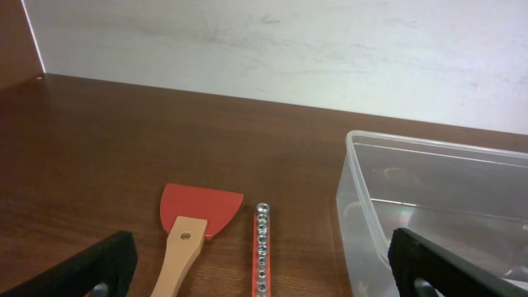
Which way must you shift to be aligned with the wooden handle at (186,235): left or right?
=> left
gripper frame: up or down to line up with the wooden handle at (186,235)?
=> down
